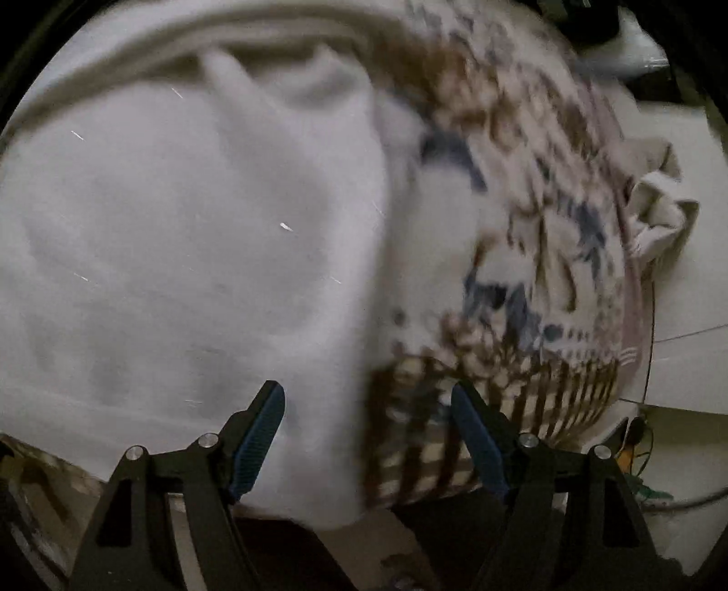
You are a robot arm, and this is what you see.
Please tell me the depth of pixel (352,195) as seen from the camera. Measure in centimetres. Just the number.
15.3

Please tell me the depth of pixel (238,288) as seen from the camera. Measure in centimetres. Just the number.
14.0

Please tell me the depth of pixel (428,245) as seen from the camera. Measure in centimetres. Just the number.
16.7

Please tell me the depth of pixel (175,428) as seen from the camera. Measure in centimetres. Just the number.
12.7

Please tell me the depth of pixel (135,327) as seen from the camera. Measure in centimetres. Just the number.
12.1

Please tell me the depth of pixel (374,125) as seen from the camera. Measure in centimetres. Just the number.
15.7

